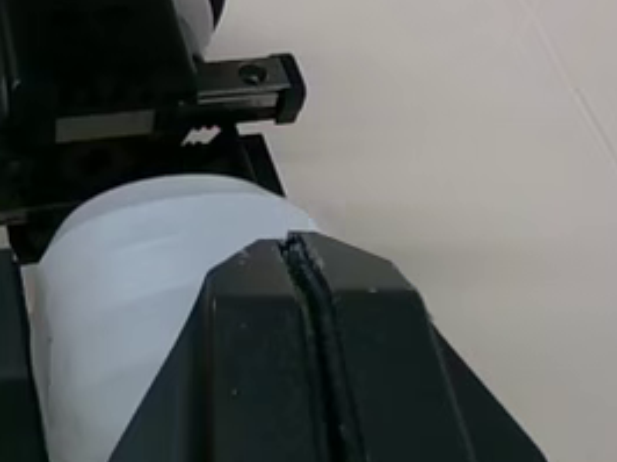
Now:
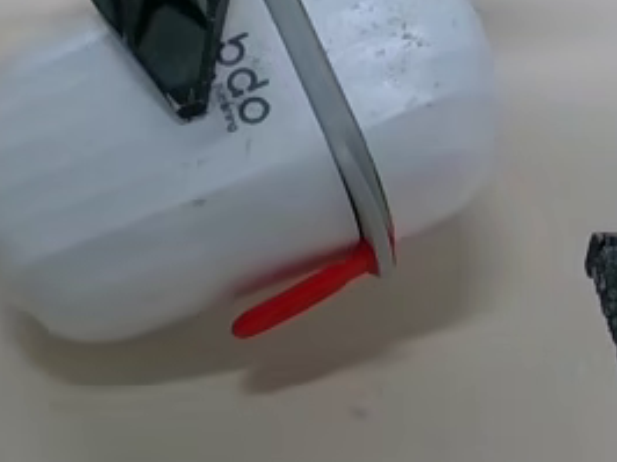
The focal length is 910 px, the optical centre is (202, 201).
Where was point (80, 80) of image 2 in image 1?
moved
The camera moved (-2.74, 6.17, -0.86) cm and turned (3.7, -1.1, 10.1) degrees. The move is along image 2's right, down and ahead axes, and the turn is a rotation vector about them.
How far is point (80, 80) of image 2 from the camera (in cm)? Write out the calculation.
Match in image 1: it moved, so can't triangulate
Depth by eye ≈ 17.5 cm
